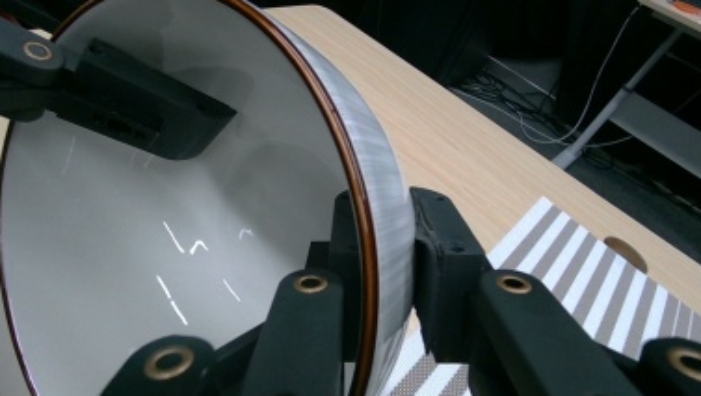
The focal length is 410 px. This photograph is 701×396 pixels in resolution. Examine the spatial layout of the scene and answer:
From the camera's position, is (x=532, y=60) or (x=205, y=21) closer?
(x=205, y=21)

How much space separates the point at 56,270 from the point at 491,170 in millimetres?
418

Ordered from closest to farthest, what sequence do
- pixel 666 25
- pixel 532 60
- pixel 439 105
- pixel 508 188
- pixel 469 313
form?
pixel 469 313 → pixel 508 188 → pixel 439 105 → pixel 666 25 → pixel 532 60

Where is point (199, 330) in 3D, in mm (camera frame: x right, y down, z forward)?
(-55, 48, 147)

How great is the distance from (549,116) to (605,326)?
6.828ft

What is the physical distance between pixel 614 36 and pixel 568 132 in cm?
49.1

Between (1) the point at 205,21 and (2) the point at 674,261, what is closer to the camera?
(1) the point at 205,21

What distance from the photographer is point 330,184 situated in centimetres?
13.3

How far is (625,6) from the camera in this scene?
5.508ft

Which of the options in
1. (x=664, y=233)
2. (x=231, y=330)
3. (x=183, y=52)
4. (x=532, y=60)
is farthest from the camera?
(x=532, y=60)

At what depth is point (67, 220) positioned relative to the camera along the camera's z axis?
5.38 inches

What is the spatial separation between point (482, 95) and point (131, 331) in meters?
2.20

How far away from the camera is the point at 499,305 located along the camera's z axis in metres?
0.06

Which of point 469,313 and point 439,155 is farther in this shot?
point 439,155

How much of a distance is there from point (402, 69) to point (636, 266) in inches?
14.67

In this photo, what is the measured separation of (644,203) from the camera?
1.88 metres

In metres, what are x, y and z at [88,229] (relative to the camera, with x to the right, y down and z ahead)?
(-0.092, 0.011, 0.142)

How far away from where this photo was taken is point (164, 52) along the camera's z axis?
0.322 feet

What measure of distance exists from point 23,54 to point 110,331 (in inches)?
3.61

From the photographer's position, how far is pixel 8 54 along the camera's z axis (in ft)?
0.27

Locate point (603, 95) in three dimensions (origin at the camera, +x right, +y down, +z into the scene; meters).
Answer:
(1.166, -0.472, 1.835)

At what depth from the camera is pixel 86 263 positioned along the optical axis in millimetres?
140

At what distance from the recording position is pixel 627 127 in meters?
1.75
